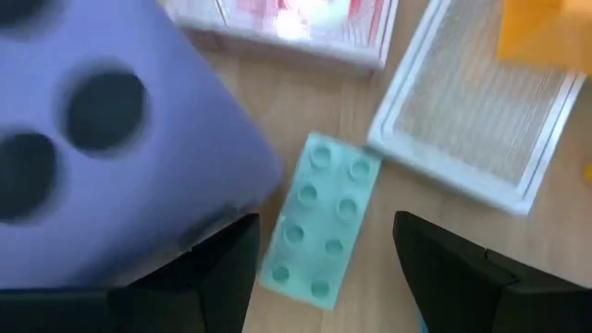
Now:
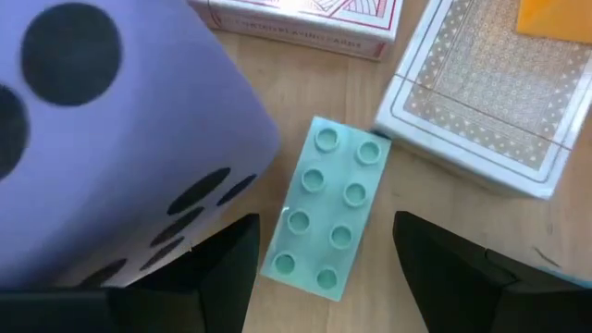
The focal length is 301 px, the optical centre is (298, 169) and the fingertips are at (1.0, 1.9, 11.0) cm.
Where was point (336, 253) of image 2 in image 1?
[329, 264]
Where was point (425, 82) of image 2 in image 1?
[413, 105]
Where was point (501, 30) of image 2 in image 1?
[482, 60]
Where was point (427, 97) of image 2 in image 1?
[415, 119]
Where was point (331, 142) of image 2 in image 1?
[325, 160]
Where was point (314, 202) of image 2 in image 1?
[308, 216]
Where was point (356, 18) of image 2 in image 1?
[349, 48]
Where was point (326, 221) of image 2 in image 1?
[319, 234]
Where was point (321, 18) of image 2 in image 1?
[316, 48]
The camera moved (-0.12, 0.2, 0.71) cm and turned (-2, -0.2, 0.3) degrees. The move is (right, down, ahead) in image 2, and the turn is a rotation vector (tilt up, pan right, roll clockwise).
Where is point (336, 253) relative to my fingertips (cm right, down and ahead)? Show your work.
Same point in image 1: (329, 264)
Lens distortion: small
Without the rotation = (329, 264) rotated by (2, 0.2, -0.3) degrees = (330, 252)
Disparity in x = 330 - 336 = -6 px, too small to triangulate
Estimated depth ≈ 10.8 cm
Right of the camera = (x - centre x) · depth / focal length = (336 - 298) · 10.8 / 301 = 1.4 cm
Down from the camera = (y - centre y) · depth / focal length = (253 - 169) · 10.8 / 301 = 3.0 cm
From the fingertips = (right, down, depth) - fingertips = (1.4, 3.0, 10.8) - (1.0, 1.9, 11.0) = (0.4, 1.1, -0.2) cm
Is that point where the fingertips would close? maybe
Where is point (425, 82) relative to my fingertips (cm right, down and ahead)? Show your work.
Same point in image 1: (413, 105)
Lens distortion: small
Without the rotation = (413, 105) rotated by (2, 0.2, -0.3) degrees = (415, 93)
Disparity in y = 93 - 82 = 11 px
Pixels from centre = 93 - 169 = -76 px
Depth = (focal length · move down - pixels from centre · move ahead) / disparity = (301 · 0.2 - (-76) · 0.71) / 11 = (60.2 - (-53.96)) / 11 = 114.16 / 11 = 10.4 cm
Right of the camera = (x - centre x) · depth / focal length = (425 - 298) · 10.4 / 301 = 4.4 cm
Down from the camera = (y - centre y) · depth / focal length = (82 - 169) · 10.4 / 301 = -3.0 cm
From the fingertips = (right, down, depth) - fingertips = (4.4, -3.0, 10.4) - (1.0, 1.9, 11.0) = (3.4, -4.9, -0.6) cm
Is that point where the fingertips would close? no
